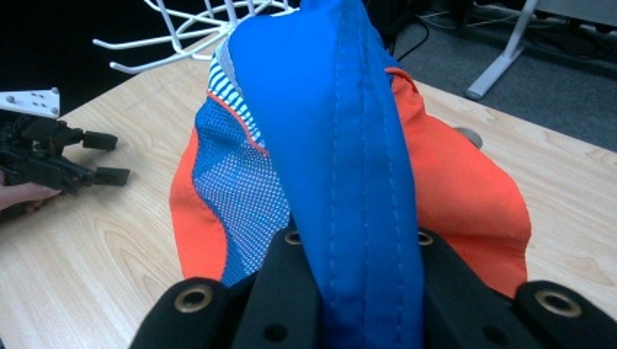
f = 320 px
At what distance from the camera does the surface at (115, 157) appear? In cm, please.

I'd say 46.1 centimetres.

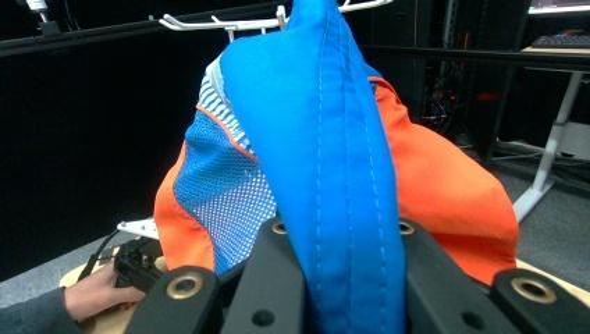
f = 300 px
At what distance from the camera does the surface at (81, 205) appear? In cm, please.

I'd say 126.6 centimetres.

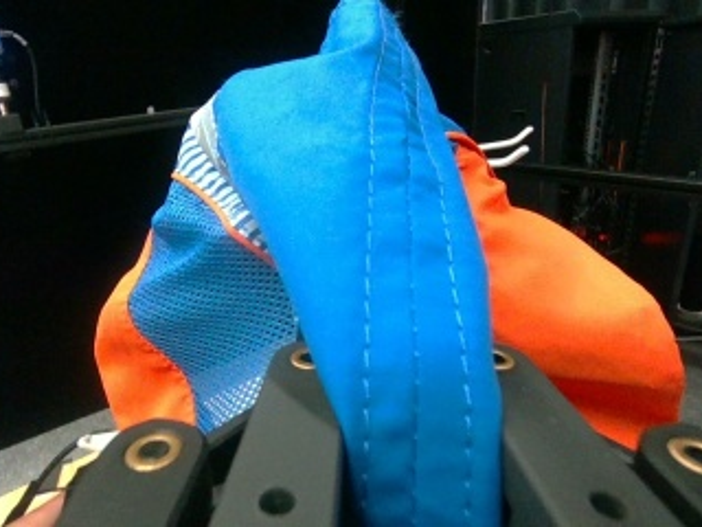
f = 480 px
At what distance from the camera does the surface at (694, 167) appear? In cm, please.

I'd say 150.5 centimetres.

